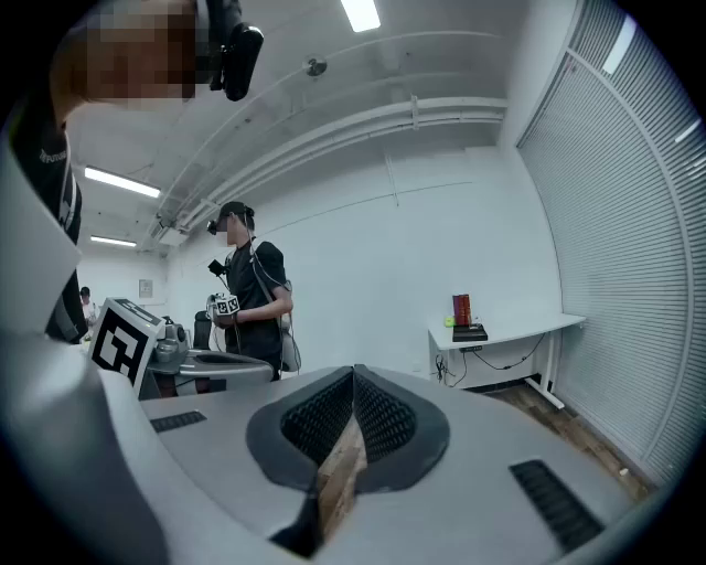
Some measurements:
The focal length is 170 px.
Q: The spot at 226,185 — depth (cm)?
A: 164
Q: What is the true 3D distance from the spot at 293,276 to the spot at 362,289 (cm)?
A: 84
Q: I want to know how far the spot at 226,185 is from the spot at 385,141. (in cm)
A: 205
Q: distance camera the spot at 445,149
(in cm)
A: 144
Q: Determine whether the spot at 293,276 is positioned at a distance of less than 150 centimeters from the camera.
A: no
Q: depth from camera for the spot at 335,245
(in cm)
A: 175
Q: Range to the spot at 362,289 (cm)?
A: 165
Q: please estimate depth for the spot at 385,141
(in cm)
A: 164
